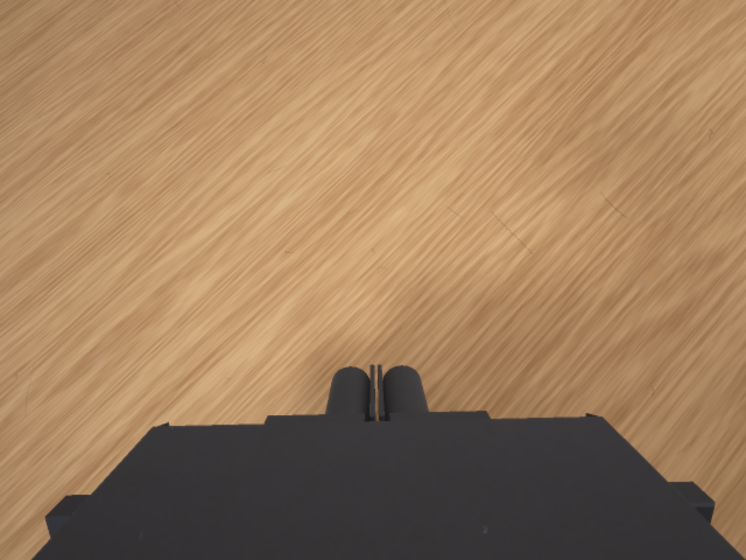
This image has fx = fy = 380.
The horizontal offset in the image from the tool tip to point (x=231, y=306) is 6 cm to the left.
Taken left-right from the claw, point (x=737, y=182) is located 14 cm to the right.
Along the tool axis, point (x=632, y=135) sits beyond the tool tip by 5 cm.
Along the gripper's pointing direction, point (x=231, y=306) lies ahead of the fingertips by 4 cm.
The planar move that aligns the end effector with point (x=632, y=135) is 11 cm to the right and 9 cm up.
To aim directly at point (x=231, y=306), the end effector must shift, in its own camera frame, up.
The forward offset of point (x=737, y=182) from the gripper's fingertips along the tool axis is 3 cm.
